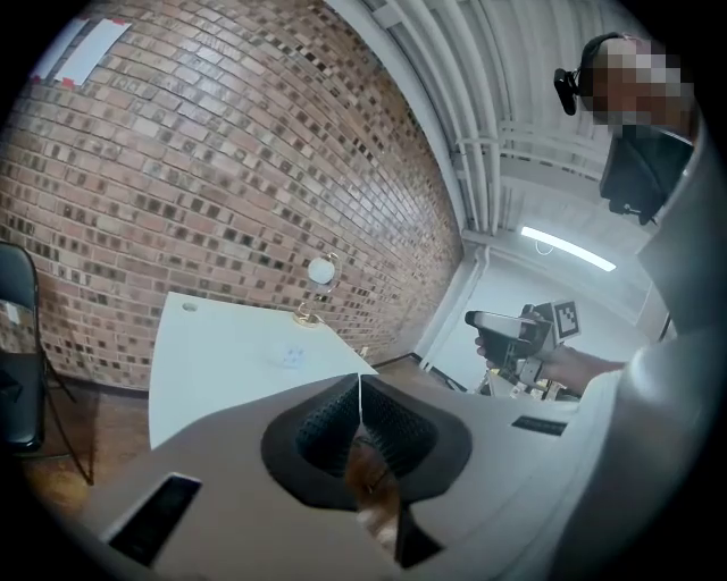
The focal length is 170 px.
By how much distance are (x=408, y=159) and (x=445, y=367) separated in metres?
3.296

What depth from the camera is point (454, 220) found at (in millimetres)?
2172

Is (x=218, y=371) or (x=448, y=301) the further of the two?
(x=448, y=301)

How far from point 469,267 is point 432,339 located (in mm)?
1673

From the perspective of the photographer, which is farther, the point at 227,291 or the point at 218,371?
the point at 227,291

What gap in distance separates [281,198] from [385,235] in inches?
31.79

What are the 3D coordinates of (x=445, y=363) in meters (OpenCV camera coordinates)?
(1.636, 1.445, 2.866)

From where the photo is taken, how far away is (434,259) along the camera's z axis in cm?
214.3

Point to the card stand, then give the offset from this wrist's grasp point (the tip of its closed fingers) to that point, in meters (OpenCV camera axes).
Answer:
[292,354], offset (-0.225, 0.168, 0.410)

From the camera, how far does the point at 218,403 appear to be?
273 mm

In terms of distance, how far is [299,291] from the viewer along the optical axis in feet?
3.142

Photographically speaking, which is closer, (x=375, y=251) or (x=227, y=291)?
(x=227, y=291)

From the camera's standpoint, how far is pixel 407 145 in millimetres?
1019

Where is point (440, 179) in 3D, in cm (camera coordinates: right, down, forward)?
(83.6, -110.9, 149.7)

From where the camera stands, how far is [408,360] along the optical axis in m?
3.121

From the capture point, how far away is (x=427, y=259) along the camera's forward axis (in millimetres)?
1977

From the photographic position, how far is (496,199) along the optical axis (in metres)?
1.542

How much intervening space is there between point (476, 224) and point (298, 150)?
8.849ft
